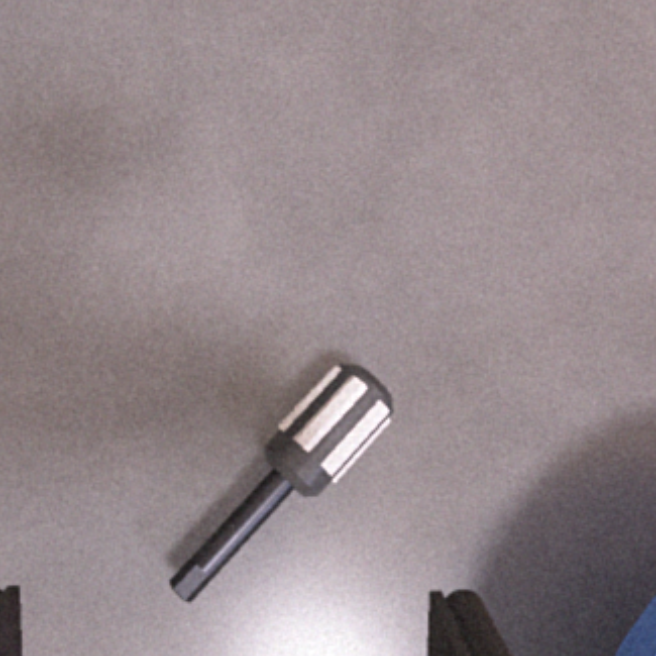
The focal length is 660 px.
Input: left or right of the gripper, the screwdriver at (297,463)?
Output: right
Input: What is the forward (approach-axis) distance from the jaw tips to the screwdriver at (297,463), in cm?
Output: 8.6 centimetres
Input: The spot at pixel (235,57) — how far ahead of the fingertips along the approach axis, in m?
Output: 0.147 metres
